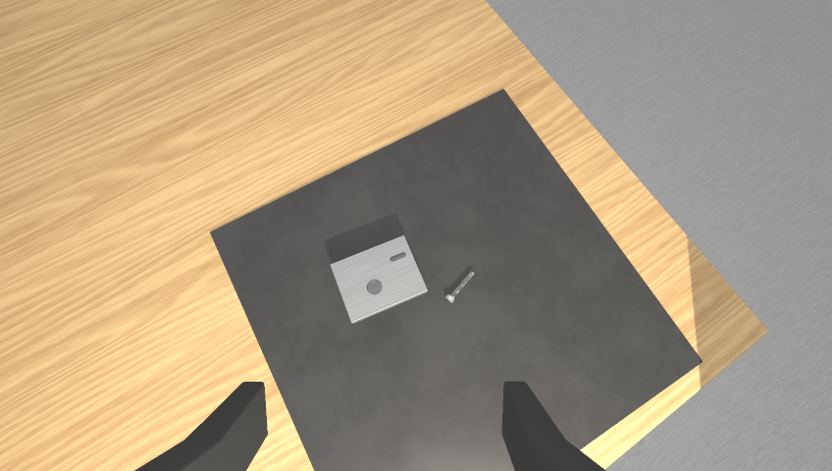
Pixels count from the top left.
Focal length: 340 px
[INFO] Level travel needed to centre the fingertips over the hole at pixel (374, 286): 69 millimetres
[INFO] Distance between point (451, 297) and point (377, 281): 78 millimetres
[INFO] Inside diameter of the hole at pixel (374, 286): 15 millimetres
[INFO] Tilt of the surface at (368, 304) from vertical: 90°
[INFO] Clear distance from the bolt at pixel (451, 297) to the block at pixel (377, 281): 20 millimetres
